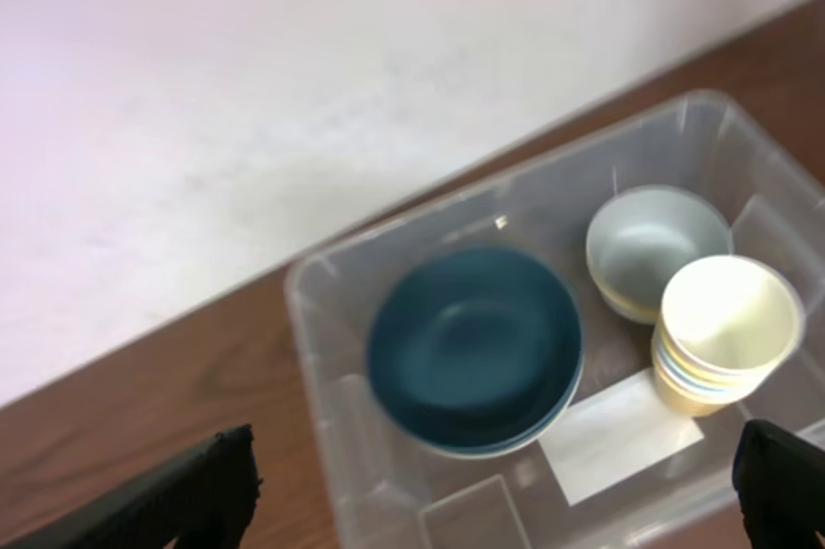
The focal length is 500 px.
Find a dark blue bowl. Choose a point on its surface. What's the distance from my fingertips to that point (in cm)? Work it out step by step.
Where the fingertips would meet: pixel (479, 449), depth ≈ 9.5 cm
Dark blue bowl: pixel (474, 348), depth ≈ 42.8 cm
Forward = object depth − fingertip depth = 42.8 − 9.5 = 33.3 cm
Right of the fingertips ≈ -0.7 cm
Down from the fingertips ≈ 3.1 cm
Distance = √(forward² + right² + down²) = √(33.3² + (-0.7)² + 3.1²) = 33.5 cm
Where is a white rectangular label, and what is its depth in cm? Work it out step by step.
Position in the image: (621, 438)
Edge pixels: (598, 395), (637, 472)
Apparent size = √((637 − 598)² + (472 − 395)²) = 86 px
Physical size ≈ 6.8 cm
Depth = focal length × physical size / apparent size = 500 × 6.8 / 86 = 39.5 cm
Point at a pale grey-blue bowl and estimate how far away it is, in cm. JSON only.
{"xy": [652, 246], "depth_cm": 47.3}
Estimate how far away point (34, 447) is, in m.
0.51
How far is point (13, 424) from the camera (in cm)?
52.4
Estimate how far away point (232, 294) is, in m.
0.56
